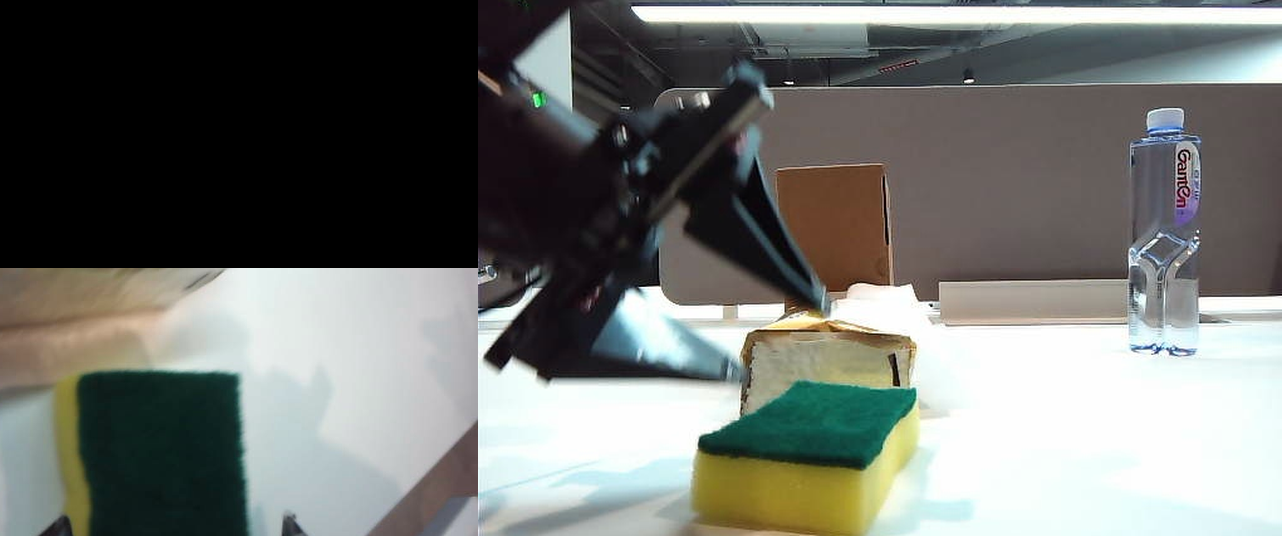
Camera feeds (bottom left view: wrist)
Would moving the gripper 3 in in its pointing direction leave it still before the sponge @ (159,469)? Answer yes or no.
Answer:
no
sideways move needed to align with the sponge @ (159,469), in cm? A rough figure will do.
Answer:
left 1 cm
